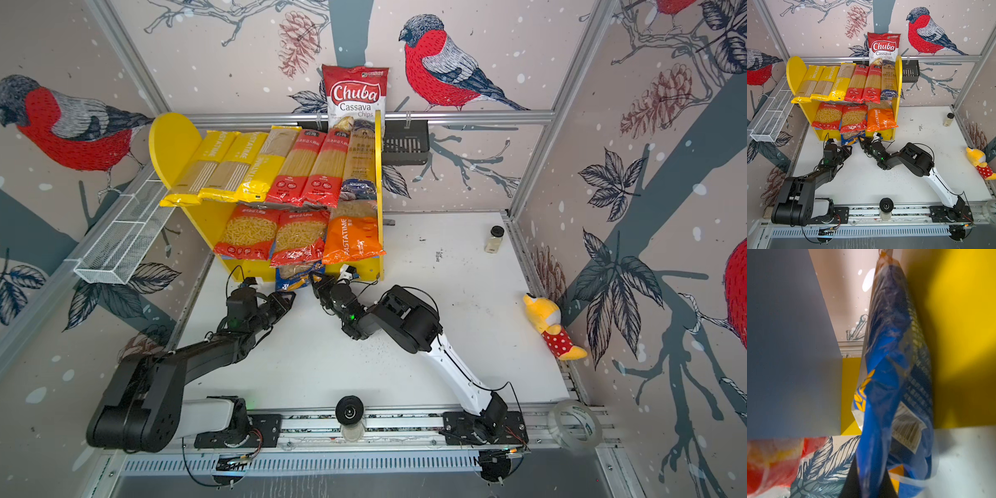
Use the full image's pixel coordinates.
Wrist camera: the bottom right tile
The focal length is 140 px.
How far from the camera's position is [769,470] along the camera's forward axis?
9.7cm

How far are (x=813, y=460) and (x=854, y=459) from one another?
1.656ft

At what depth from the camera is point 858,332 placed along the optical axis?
0.561 metres

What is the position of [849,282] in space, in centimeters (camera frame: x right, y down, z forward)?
(-6.0, -23.3, 38.2)

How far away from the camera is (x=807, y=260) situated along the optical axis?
0.170 m

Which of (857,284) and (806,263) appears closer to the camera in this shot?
(806,263)

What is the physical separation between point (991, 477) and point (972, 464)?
1.3 centimetres

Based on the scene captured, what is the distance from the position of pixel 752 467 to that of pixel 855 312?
1.517ft

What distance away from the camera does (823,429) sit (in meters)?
0.215

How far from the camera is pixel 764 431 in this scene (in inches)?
3.52

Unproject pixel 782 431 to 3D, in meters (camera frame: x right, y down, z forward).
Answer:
(-0.070, 0.043, 0.109)

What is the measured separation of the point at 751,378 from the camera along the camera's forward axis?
0.080 metres

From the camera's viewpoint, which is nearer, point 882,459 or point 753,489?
point 882,459

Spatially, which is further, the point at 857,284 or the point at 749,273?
the point at 857,284

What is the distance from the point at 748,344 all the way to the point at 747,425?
43 mm

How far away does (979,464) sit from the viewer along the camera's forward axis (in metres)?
0.086

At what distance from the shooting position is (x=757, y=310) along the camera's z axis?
0.287ft
